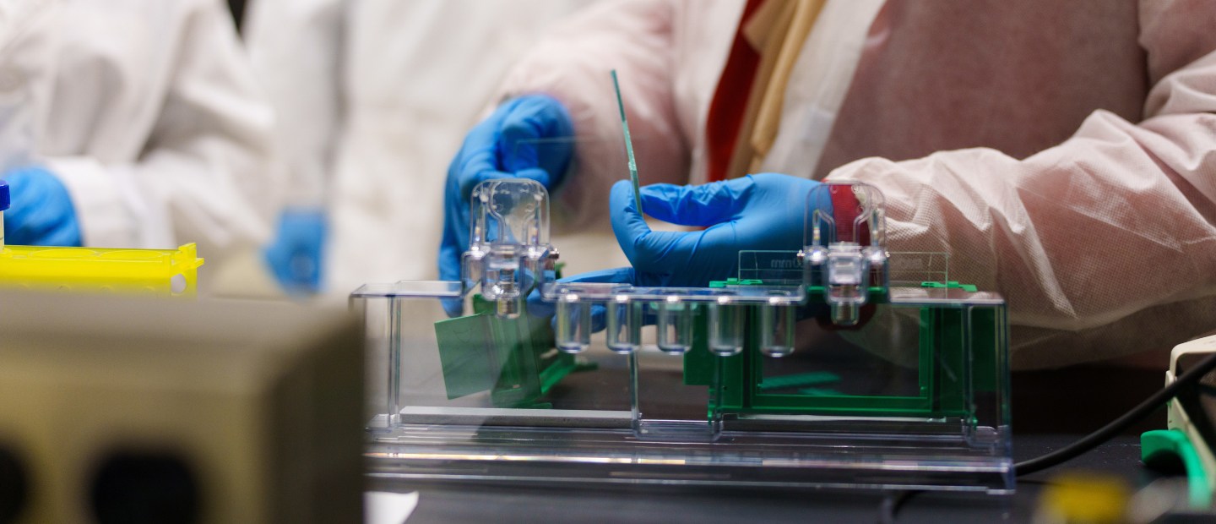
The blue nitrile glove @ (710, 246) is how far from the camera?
about 33.3 cm

